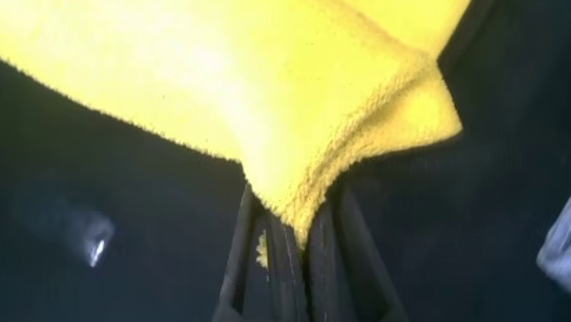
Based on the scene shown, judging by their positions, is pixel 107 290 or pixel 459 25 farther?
pixel 107 290

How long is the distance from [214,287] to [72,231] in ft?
0.27

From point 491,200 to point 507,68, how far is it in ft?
0.18

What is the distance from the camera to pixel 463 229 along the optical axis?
0.20m

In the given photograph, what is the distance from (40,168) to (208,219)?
3.81 inches

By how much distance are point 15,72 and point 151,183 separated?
0.10 meters

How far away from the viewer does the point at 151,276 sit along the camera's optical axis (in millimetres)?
227

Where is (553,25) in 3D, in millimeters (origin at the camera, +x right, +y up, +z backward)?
(110, 55, -197)

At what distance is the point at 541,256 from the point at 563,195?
2.8 centimetres

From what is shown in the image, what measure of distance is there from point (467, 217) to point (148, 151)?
0.15m

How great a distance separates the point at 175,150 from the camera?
221mm

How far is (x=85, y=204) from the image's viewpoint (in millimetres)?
230

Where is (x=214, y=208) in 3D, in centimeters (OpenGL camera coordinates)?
(-3.5, -2.4, -22.0)

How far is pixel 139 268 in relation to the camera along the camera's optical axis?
8.96 inches

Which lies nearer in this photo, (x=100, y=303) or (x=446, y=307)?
(x=446, y=307)

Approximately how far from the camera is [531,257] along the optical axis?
0.20m

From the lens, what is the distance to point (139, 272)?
22.8 cm

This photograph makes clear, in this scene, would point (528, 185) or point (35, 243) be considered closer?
point (528, 185)

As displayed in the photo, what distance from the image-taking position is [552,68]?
0.646 ft

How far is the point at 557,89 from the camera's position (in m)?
0.20

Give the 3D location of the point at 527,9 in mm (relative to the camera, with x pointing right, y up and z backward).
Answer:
(100, 62, -198)
